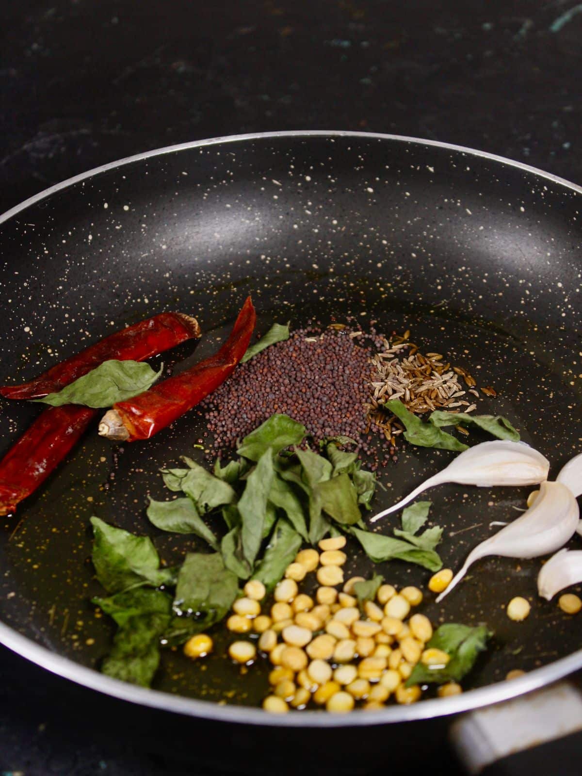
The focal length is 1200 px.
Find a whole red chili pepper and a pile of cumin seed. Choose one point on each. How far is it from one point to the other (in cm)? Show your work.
Whole red chili pepper: at (178, 388), depth ≈ 31.1 cm
Pile of cumin seed: at (417, 385), depth ≈ 32.1 cm
Offset in the image plane ≈ 6.3 cm
Depth offset = 32.1 − 31.1 = 1.0 cm
Distance = √(offset in the image plane² + depth offset²) = √(6.3² + 1.0²) = 6.4 cm
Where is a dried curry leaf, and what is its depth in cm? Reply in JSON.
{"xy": [395, 550], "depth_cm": 28.2}
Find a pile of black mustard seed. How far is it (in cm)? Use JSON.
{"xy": [299, 390], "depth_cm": 31.7}
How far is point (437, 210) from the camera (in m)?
0.362
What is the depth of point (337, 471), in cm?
29.4
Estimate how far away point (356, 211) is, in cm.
36.5
